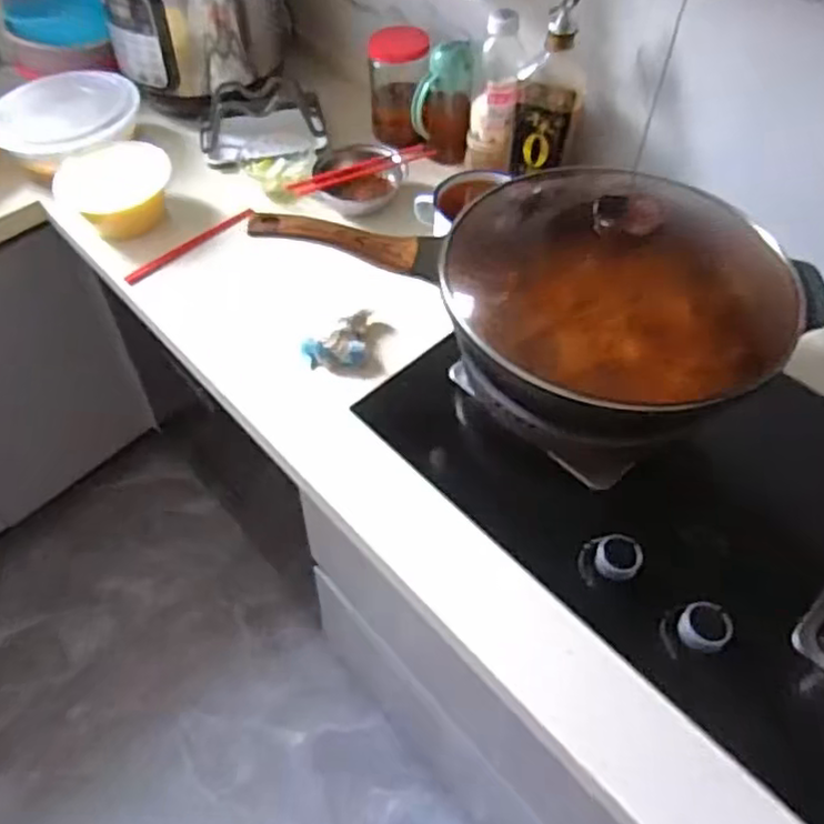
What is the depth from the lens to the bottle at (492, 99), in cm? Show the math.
Edges: (510, 9), (484, 170)
Real size parallel to the image plane ≈ 23.4 cm
Apparent size = √((510 − 484)² + (170 − 9)²) = 163 px
Focal length ≈ 720 px
Distance from the camera = focal length × real size ÷ apparent size = 720 × 23.4 ÷ 163 = 103.4 cm
